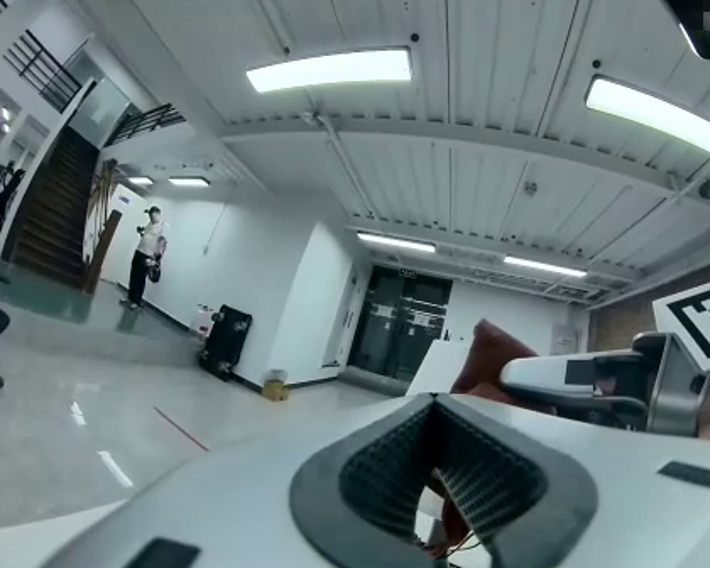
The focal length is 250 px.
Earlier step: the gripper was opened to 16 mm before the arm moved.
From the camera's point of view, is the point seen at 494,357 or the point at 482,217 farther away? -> point at 482,217
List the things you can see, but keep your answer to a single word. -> Person
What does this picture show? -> A tilted wide-angle view of a large white-walled indoor space, with a gripper in the foreground, a staircase and a standing person on the left, and dark doors at the back.
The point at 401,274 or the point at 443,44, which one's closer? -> point at 443,44
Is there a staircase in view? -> Yes, there is.
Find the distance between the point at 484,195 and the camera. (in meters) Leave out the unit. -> 2.5
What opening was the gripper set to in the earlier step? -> The gripper was opened to 16 mm.
